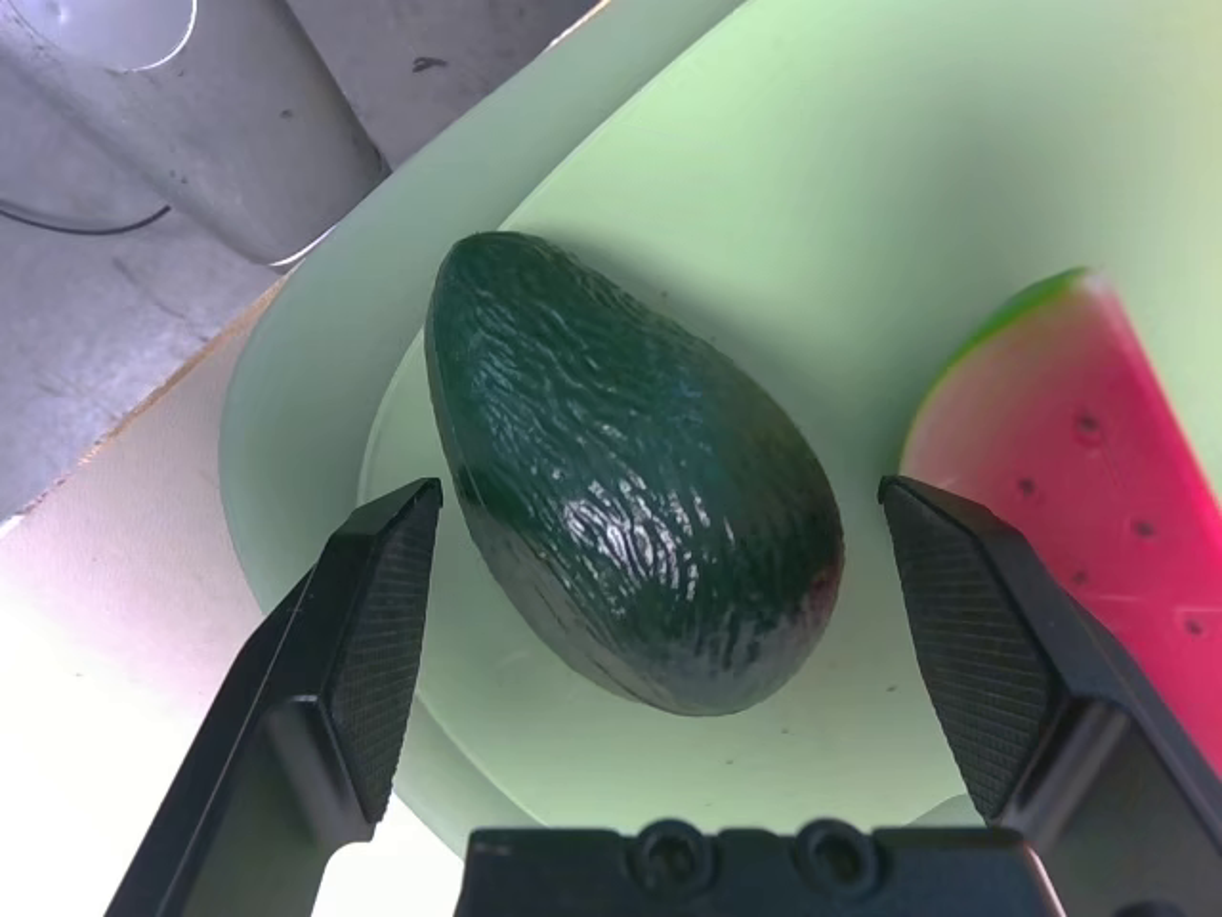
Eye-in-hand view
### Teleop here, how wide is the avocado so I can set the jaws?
2.1 in

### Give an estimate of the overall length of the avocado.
3.4 in

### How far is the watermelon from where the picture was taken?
4.6 in

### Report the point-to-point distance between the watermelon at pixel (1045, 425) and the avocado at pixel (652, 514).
2.5 in

